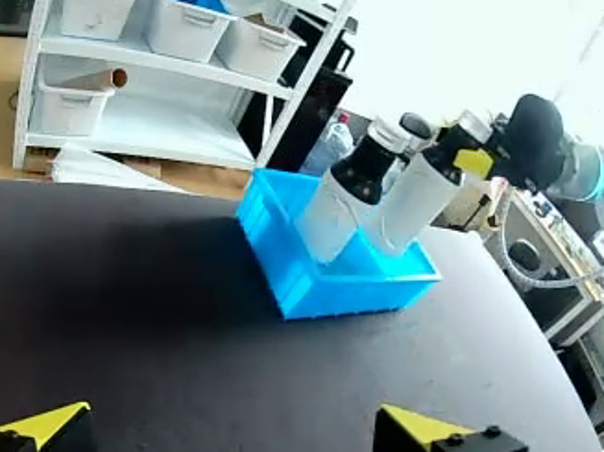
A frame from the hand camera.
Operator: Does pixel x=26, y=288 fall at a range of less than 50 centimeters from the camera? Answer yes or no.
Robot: yes
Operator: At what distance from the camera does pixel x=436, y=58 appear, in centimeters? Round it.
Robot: 235 centimeters
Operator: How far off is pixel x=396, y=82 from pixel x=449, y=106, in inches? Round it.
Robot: 22 inches
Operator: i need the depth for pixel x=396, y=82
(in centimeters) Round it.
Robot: 238 centimeters
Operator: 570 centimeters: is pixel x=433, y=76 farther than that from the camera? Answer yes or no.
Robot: no
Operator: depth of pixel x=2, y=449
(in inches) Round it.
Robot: 2 inches
